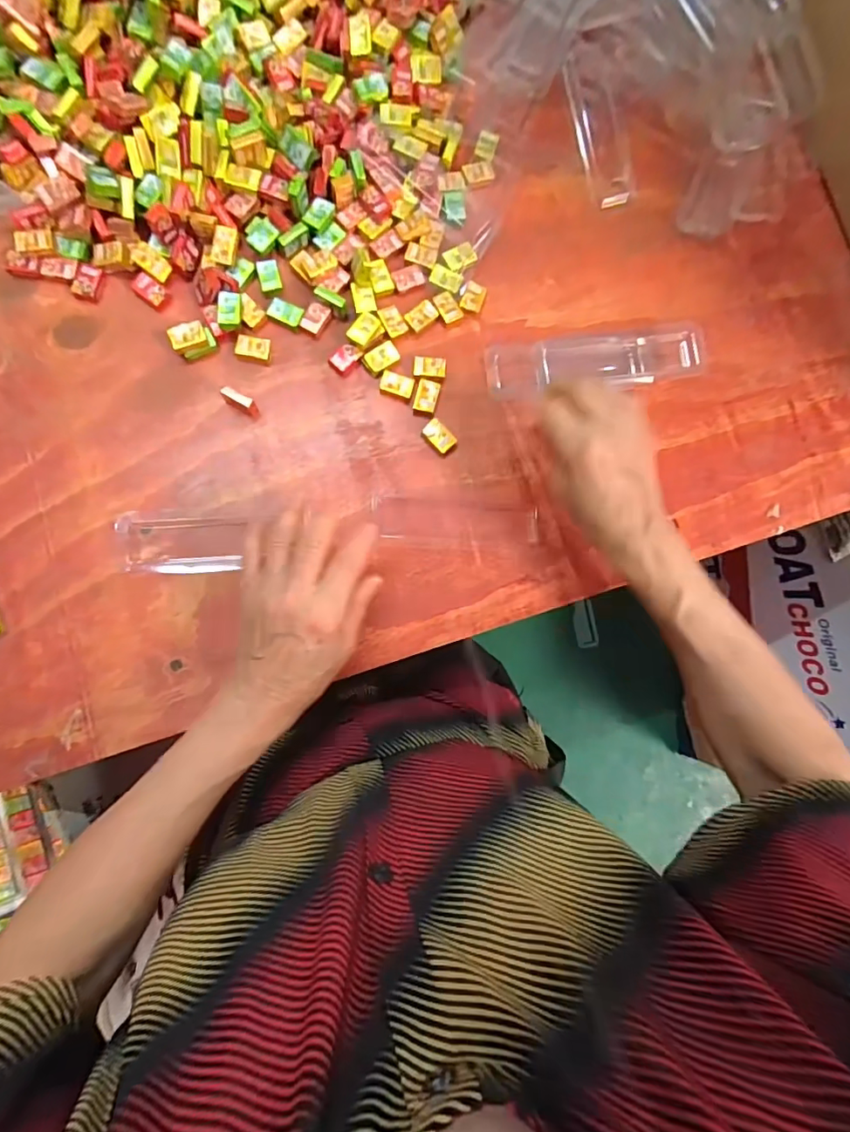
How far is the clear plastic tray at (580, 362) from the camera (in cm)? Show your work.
Edge pixels: (486, 375), (702, 349)
Actual span ≈ 18.0 cm
Apparent span = √((702 - 486)² + (375 - 349)²) = 218 px
Focal length ≈ 510 px
Depth = focal length · actual span / apparent span = 510 · 18.0 / 218 = 42.1 cm
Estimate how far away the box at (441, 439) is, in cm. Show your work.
Edge pixels: (426, 423), (453, 450)
Actual span ≈ 3.0 cm
Apparent span = √((453 - 426)² + (450 - 423)²) = 38 px
Depth = focal length · actual span / apparent span = 510 · 3.0 / 38 = 40.3 cm
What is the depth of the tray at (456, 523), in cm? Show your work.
Edge pixels: (372, 517), (539, 523)
Actual span ≈ 13.0 cm
Apparent span = √((539 - 372)² + (523 - 517)²) = 167 px
Depth = focal length · actual span / apparent span = 510 · 13.0 / 167 = 39.7 cm
